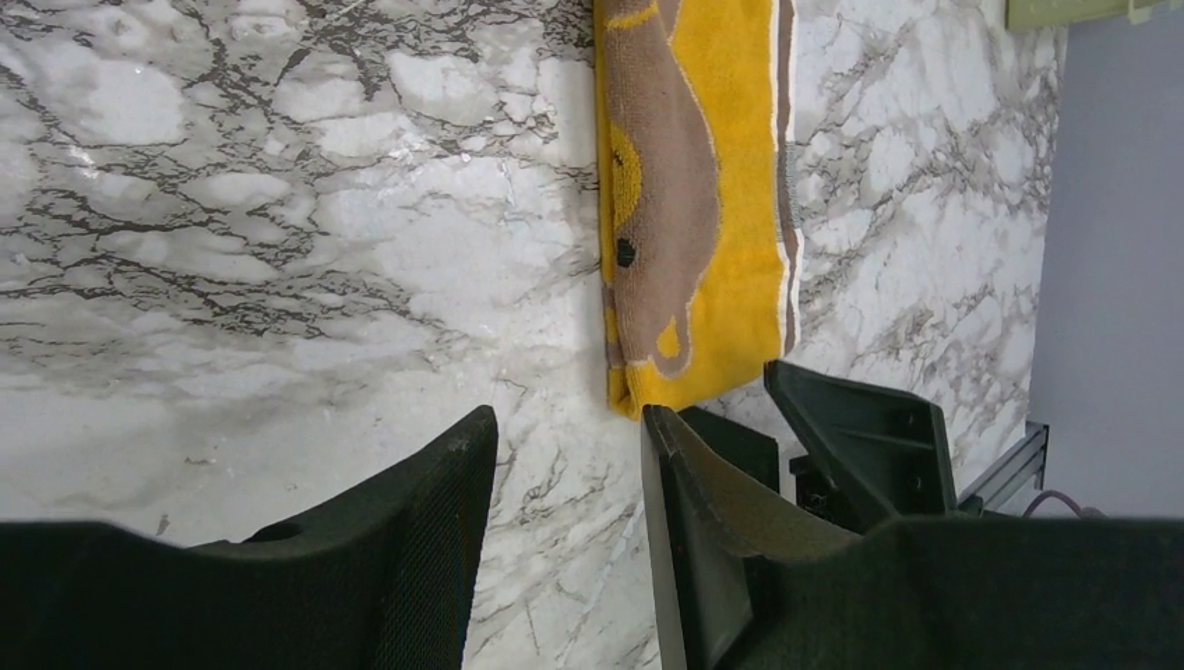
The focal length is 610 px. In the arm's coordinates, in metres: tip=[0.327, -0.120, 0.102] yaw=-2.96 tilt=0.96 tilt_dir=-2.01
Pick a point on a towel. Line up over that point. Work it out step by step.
Towel: pixel (701, 243)
Spot straight below the gripper: (413, 366)
Offset right in the image ≈ 0.133 m
Offset up in the image ≈ 0.045 m
Image right, in the arm's axes = (cos(yaw), sin(yaw)) = (cos(-2.96), sin(-2.96)) = (-0.984, -0.181)
Image up, in the arm's axes = (-sin(yaw), cos(yaw)) = (0.181, -0.984)
Move = offset right × image right + offset up × image up = 0.133 × (-0.984, -0.181) + 0.045 × (0.181, -0.984) = (-0.123, -0.068) m
Goal = tip + move = (0.327, -0.120) + (-0.123, -0.068) = (0.204, -0.188) m
Length of the move = √((-0.123)² + (-0.068)²) = 0.141 m
Lined up to begin with (within 0.02 m)? 0.141 ≥ 0.02, so no
